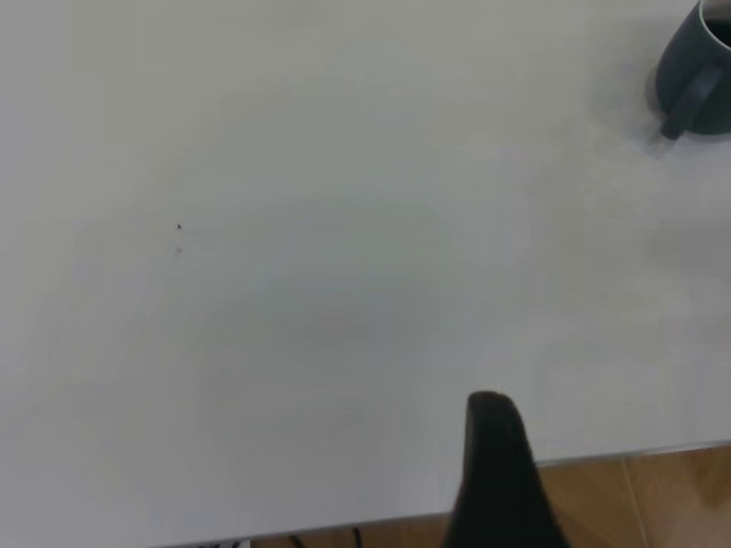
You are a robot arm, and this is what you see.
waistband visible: Nope.
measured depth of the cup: 52.3 centimeters.
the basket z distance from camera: Not found.
